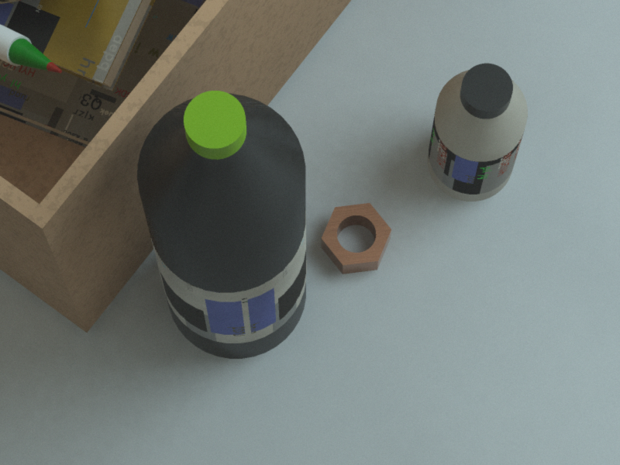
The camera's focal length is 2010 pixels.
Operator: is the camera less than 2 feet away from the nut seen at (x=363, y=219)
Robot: No.
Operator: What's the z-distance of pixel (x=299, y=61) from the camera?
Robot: 4.3 feet.
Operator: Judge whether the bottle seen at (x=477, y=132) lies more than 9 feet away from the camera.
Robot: No.
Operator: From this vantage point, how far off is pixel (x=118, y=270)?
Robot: 4.1 feet.
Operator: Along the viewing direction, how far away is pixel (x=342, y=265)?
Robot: 4.1 feet.
